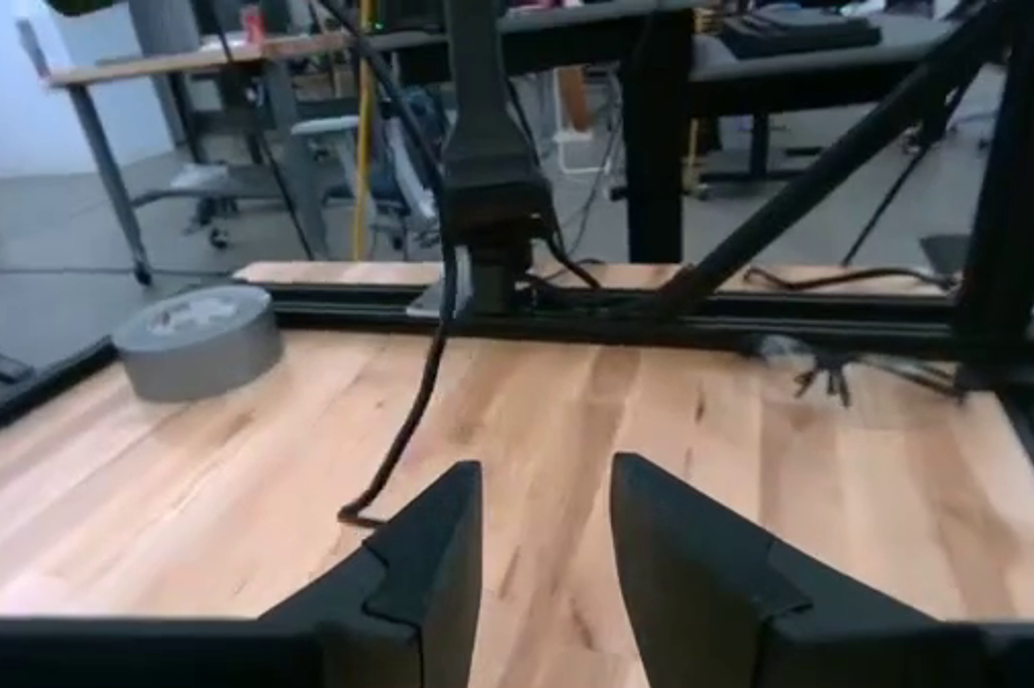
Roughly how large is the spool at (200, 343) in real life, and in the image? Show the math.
True size: about 12.5 cm
Edge pixels: (124, 369), (272, 320)
Size in pixels = sqrt((272 - 124)^2 + (369 - 320)^2) = 156 px
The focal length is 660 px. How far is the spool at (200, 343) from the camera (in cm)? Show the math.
Distance = focal length * true size / size in pixels = 660 * 12.5 / 156 = 52.9 cm
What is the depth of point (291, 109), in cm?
245.6
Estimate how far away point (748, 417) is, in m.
0.43
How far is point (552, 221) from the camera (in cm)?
55.4
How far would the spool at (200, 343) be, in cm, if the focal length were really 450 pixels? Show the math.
Distance = focal length * true size / size in pixels = 450 * 12.5 / 156 = 36.1 cm
